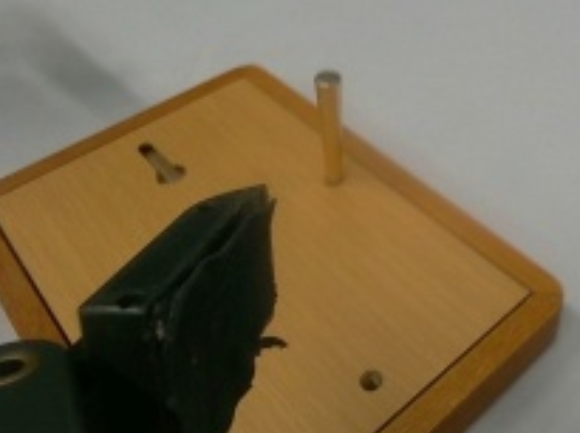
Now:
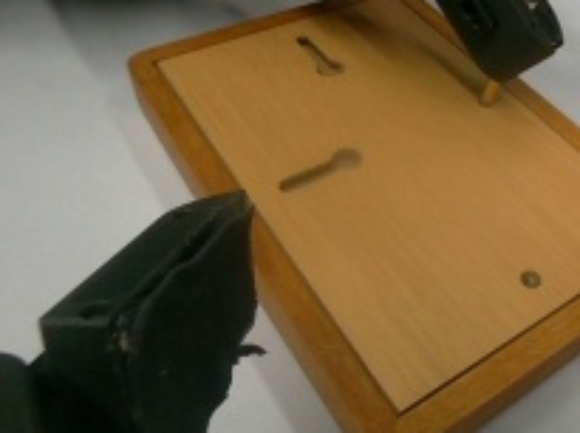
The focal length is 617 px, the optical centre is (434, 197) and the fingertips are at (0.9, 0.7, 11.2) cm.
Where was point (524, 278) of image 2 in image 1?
[364, 380]
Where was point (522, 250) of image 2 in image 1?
[363, 346]
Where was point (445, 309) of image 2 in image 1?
out of view
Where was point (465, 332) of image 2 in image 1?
out of view
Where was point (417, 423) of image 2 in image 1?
out of view
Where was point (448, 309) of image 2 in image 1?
out of view
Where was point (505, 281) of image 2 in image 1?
[342, 388]
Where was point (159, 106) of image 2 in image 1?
out of view
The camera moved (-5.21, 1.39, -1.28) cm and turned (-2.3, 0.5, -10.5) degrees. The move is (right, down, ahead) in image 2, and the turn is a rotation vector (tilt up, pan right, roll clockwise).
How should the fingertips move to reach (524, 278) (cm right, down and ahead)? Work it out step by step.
In image 1: (364, 380)
Lens distortion: small
Corrected for the turn = (364, 380) rotated by (2.3, -0.5, 10.5) degrees = (330, 338)
Shift in x = 330 - 524 = -194 px
Pixels from centre = 330 - 434 = -104 px
Depth = (focal length * move right - pixels from centre * move ahead) / shift = (617 * (-5.21) - (-104) * (-1.28)) / (-194) = (-3214.57 - 133.12) / (-194) = -3347.69 / (-194) = 17.3 cm
Right of the camera = (x - centre x) * depth / focal length = (524 - 434) * 17.3 / 617 = 2.5 cm
Down from the camera = (y - centre y) * depth / focal length = (278 - 197) * 17.3 / 617 = 2.3 cm
Offset = (right, down, depth) - fingertips = (2.5, 2.3, 17.3) - (0.9, 0.7, 11.2) = (1.6, 1.6, 6.1) cm
If I closed now, would that point be between the fingertips? no
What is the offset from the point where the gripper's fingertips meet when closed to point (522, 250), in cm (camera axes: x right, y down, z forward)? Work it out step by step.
In image 1: (363, 346)
Lens distortion: small
Corrected for the turn = (363, 346) rotated by (2.3, -0.5, 10.5) degrees = (335, 305)
Shift in x = 335 - 522 = -187 px
Pixels from centre = 335 - 434 = -99 px
Depth = (focal length * move right - pixels from centre * move ahead) / shift = (617 * (-5.21) - (-99) * (-1.28)) / (-187) = (-3214.57 - 126.72) / (-187) = -3341.29 / (-187) = 17.9 cm
Right of the camera = (x - centre x) * depth / focal length = (522 - 434) * 17.9 / 617 = 2.6 cm
Down from the camera = (y - centre y) * depth / focal length = (250 - 197) * 17.9 / 617 = 1.5 cm
Offset = (right, down, depth) - fingertips = (2.6, 1.5, 17.9) - (0.9, 0.7, 11.2) = (1.7, 0.8, 6.7) cm
If I closed now, would that point be between the fingertips? no
